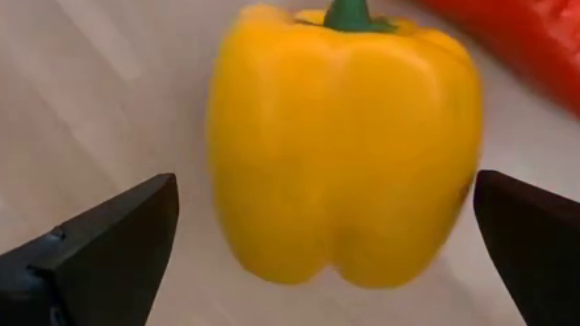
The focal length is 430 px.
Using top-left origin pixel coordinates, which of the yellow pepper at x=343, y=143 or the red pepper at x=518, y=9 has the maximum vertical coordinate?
The yellow pepper.
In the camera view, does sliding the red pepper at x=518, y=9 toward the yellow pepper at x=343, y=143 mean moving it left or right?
Left.
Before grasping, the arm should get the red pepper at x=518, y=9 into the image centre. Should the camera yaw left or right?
Right.
